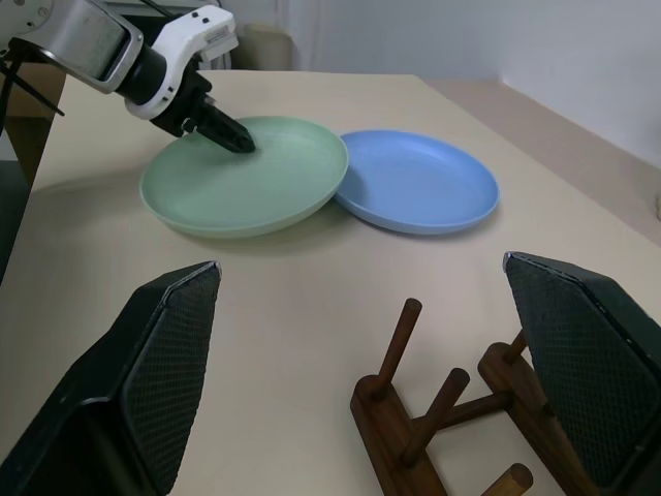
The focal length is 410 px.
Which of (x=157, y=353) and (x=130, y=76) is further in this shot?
(x=130, y=76)

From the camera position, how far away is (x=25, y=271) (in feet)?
0.962

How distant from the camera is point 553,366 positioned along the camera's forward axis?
82mm

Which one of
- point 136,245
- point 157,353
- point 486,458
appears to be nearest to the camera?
point 157,353

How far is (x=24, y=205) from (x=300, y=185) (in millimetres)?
257

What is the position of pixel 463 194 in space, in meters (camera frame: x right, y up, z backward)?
(0.147, 0.056, -0.440)

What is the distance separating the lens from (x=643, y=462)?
0.061 meters

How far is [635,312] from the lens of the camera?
0.219 ft

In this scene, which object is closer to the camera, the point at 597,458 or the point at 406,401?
the point at 597,458

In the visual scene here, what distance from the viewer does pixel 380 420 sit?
0.221m

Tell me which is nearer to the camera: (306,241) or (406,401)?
(406,401)

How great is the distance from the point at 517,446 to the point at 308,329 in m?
0.146

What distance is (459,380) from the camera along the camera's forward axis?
0.510 feet

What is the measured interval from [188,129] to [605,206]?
1.567 feet

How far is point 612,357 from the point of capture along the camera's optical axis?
0.065m

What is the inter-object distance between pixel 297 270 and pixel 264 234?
0.051 meters

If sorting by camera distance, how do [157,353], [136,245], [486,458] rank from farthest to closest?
[136,245], [486,458], [157,353]

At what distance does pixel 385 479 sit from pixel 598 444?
0.158 meters

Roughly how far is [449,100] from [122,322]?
29.34 inches

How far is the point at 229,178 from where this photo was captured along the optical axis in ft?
1.335

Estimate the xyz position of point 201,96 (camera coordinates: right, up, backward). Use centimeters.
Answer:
(-11.7, 14.0, -37.8)

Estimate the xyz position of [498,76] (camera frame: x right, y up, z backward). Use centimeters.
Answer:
(35.0, 34.9, -83.0)

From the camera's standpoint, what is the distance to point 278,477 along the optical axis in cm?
21.0
